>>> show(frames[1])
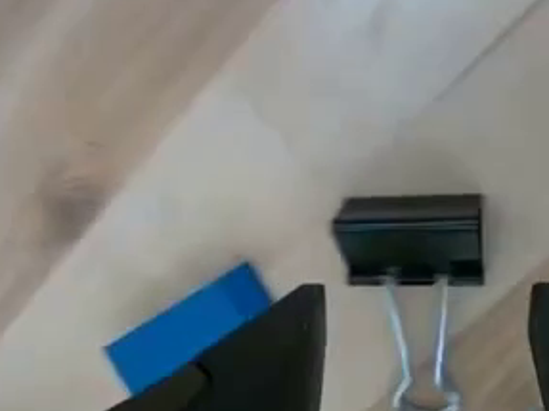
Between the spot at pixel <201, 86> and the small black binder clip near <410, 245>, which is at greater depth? the spot at pixel <201, 86>
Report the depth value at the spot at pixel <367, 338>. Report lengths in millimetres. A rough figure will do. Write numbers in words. one hundred fifty-three millimetres
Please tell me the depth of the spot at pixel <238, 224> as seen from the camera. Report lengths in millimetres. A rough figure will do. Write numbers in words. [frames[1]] one hundred sixty-three millimetres
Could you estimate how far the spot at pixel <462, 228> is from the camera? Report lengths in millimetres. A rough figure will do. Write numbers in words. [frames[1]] one hundred twenty-nine millimetres
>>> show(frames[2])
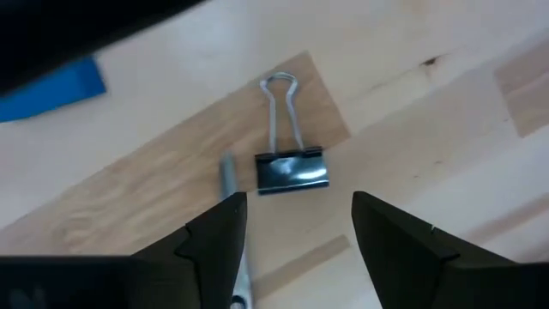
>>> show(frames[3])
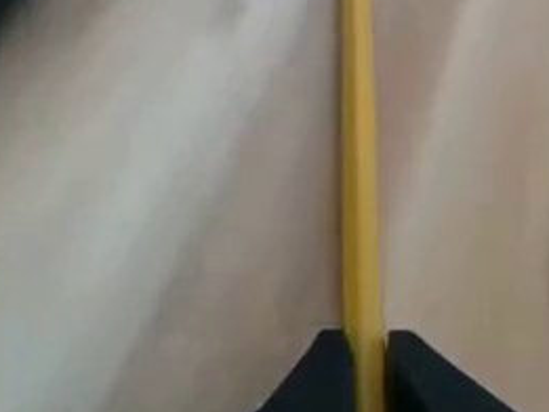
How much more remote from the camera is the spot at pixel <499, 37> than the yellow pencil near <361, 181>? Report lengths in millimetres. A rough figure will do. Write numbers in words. thirty-six millimetres
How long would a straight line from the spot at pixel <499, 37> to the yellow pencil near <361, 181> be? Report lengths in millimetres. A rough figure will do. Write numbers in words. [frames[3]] sixty-three millimetres
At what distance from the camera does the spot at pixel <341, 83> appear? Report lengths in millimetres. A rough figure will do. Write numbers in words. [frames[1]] one hundred forty-four millimetres
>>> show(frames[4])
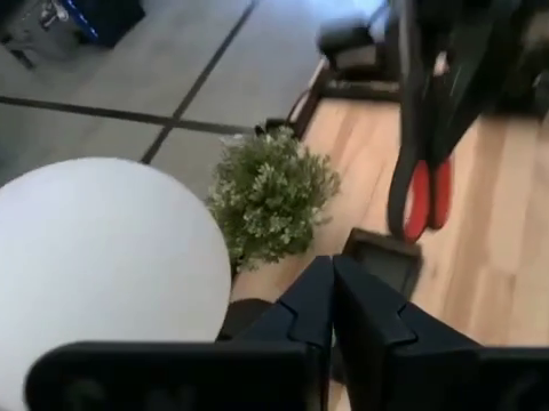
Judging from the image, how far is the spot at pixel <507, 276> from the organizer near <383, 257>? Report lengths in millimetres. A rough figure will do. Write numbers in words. one hundred sixty-eight millimetres
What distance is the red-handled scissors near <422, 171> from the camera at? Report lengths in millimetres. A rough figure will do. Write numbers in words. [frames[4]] one hundred ninety-three millimetres
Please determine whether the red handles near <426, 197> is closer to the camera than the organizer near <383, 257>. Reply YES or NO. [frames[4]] YES
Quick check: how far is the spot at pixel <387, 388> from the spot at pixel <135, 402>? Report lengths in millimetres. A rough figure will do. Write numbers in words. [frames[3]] thirty-eight millimetres
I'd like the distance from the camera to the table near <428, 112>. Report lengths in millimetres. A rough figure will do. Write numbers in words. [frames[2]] one hundred thirty-six millimetres
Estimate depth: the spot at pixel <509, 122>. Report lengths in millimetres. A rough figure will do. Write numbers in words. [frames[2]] one hundred thirty-eight millimetres
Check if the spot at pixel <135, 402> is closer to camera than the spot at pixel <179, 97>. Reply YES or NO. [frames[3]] YES
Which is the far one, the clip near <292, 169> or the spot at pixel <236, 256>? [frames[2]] the clip near <292, 169>
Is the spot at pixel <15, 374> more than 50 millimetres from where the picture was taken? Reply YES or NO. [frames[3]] YES
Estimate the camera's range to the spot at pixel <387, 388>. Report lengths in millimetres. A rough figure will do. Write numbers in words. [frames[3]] eighty-seven millimetres
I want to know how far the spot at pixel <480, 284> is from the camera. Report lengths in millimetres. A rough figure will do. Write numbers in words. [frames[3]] one hundred twenty-two millimetres
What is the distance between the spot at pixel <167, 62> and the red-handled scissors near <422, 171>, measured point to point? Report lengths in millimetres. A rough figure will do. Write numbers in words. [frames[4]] two thousand eight hundred ninety-six millimetres
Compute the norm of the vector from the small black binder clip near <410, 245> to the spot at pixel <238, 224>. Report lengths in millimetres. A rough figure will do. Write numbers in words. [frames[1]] forty-seven millimetres
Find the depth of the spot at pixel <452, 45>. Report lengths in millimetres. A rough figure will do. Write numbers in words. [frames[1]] one hundred thirty-two millimetres
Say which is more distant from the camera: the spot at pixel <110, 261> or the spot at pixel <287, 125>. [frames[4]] the spot at pixel <287, 125>
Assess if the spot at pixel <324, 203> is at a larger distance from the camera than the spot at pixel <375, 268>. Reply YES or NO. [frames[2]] YES
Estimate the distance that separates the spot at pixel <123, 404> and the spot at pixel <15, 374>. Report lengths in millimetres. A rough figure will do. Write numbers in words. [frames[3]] sixteen millimetres
